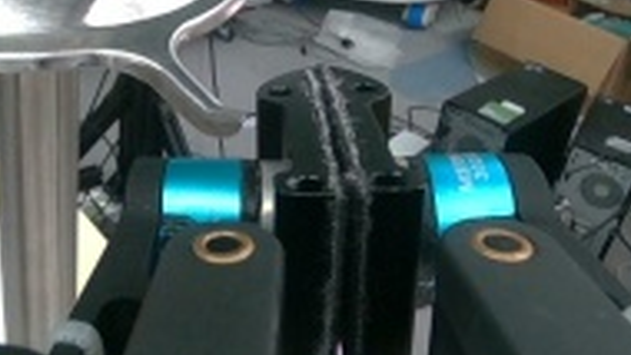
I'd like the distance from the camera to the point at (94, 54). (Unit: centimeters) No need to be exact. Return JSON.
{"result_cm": 10}
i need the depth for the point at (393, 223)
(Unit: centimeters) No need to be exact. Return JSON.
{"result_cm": 8}
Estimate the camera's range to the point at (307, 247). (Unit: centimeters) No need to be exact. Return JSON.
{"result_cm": 8}
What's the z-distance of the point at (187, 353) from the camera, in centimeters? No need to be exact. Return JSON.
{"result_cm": 6}
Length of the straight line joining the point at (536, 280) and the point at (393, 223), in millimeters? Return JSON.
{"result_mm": 19}
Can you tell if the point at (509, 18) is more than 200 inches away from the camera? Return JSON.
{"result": false}
